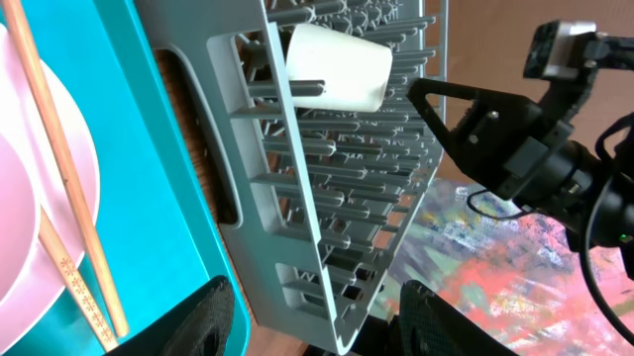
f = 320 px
Own-frame vertical end effector shift toward the pale pink plate at (36,292) = down
fingertips to the pink bowl at (18,197) along approach axis = 5 cm
the pale pink plate at (36,292) side relative to gripper (left/right) = left
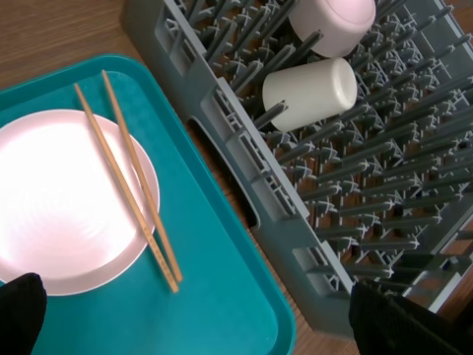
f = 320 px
fingertips to the grey dish rack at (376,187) along approach axis = 31 cm
the plate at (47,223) side relative to gripper (left/right) = left
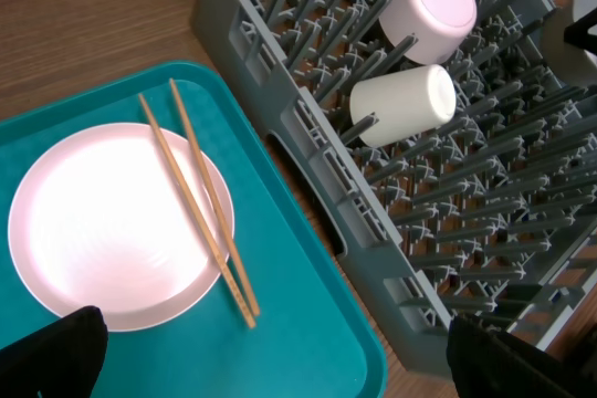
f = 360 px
fingertips to the grey dish rack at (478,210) along approach axis = 31 cm
the plate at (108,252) side relative to gripper (left/right) = left
